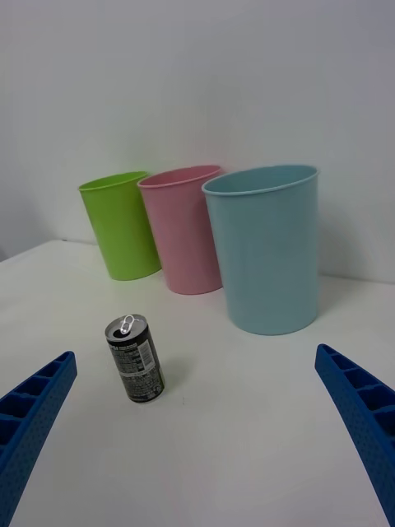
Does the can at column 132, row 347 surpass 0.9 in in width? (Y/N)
Y
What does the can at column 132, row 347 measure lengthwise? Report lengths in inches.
roughly 4.4 in
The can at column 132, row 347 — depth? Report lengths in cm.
roughly 37.6 cm
